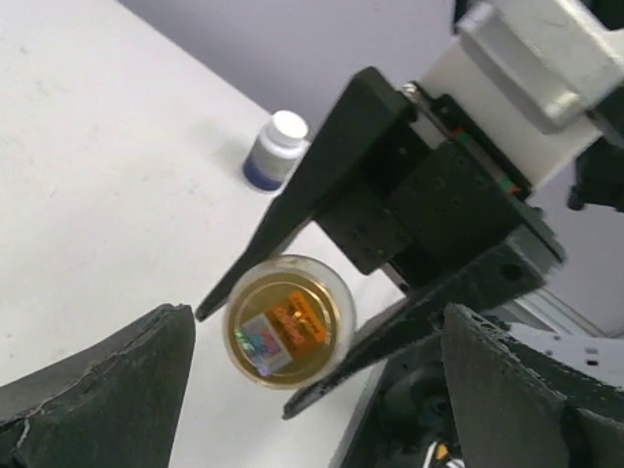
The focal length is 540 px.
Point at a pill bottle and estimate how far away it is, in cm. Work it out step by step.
Pixel: (291, 312)
Opposite edges: (289, 256), (289, 388)
Size in the image = 388 - 256 = 132 px
Actual size: about 4.3 cm
Depth = focal length * actual size / size in the image = 540 * 4.3 / 132 = 17.6 cm
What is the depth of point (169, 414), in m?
0.13
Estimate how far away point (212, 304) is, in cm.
22.7
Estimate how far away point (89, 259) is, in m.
0.47
